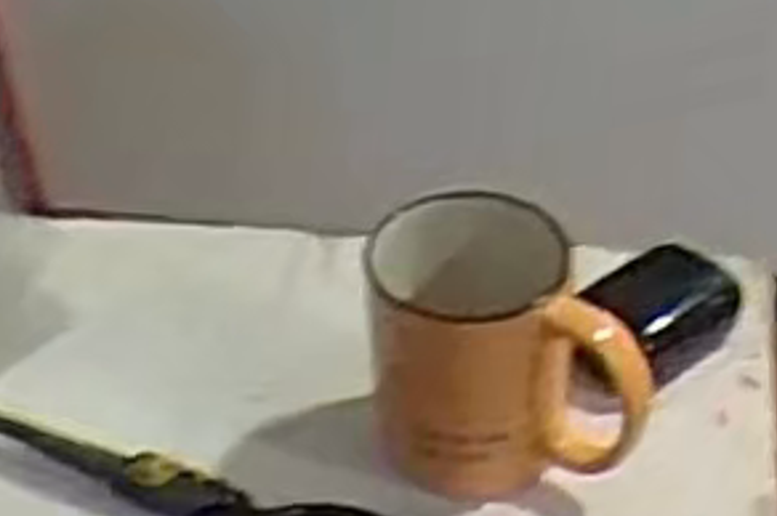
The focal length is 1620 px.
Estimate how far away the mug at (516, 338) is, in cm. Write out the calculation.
Endpoints: (496, 190), (496, 499)
Real span ≈ 12.2 cm
Apparent span = 499 - 190 = 309 px
Depth = focal length · real span / apparent span = 1620 · 12.2 / 309 = 64.0 cm
